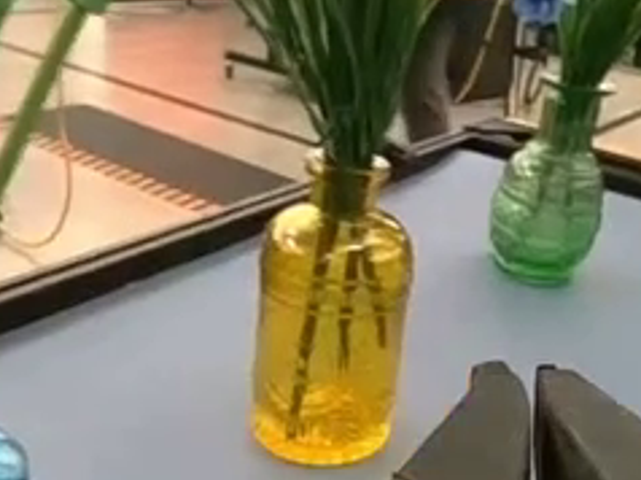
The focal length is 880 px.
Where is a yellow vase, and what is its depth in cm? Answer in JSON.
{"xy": [340, 254], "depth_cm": 34.1}
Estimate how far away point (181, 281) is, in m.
0.502
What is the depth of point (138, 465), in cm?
34.8
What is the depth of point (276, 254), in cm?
34.3
